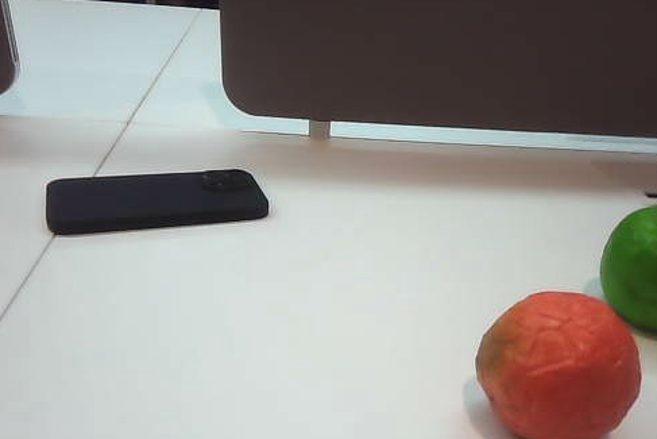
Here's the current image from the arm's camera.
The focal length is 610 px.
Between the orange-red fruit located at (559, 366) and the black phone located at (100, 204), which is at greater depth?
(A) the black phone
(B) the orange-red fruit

A

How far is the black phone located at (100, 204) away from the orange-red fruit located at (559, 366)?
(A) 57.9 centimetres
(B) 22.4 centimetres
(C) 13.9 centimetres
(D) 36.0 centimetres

D

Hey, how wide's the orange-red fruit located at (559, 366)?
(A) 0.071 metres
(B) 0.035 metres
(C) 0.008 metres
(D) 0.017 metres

A

